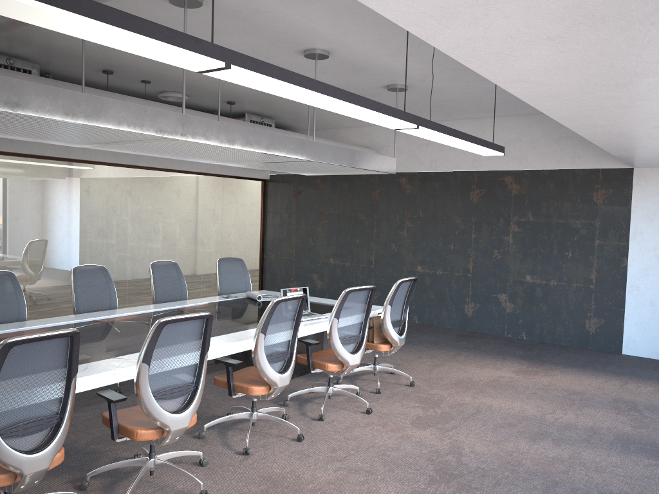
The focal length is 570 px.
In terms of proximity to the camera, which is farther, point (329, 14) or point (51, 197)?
point (51, 197)

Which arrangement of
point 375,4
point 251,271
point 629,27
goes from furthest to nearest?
point 251,271 → point 629,27 → point 375,4

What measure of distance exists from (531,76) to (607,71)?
0.37 metres

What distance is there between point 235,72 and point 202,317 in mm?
1434

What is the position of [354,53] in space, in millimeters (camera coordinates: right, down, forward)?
(247, -1888, 5554)

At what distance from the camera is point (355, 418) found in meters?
4.99

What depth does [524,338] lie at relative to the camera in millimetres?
8587

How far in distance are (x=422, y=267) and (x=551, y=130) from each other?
291cm

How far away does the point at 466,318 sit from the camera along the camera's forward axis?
9110mm

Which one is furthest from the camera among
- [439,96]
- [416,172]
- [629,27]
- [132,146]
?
[416,172]

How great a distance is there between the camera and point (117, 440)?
345 cm

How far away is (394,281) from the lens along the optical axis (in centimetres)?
984

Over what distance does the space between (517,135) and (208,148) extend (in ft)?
17.4

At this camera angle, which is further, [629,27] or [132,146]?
[132,146]

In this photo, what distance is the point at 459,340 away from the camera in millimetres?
8343

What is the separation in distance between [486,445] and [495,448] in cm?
7

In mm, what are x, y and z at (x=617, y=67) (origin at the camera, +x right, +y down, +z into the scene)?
(1422, -885, 2817)

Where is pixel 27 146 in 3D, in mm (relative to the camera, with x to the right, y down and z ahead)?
(-3973, -1327, 7521)

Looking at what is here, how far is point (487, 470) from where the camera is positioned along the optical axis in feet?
13.3

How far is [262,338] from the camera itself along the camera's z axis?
420cm

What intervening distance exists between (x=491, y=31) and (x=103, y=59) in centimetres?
501

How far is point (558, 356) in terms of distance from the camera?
755 centimetres

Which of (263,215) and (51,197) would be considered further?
(263,215)
